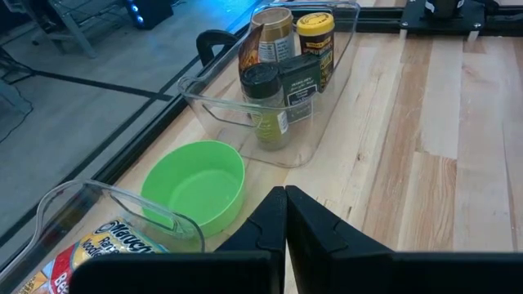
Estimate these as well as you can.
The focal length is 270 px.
Q: how far are the fingertips from the packet near (115, 238)?
about 171 millimetres
Looking at the image, is the green bowl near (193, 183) situated on the gripper's left or right?
left
How far must the jaws travel forward to reach the level of the green bowl?
about 211 millimetres
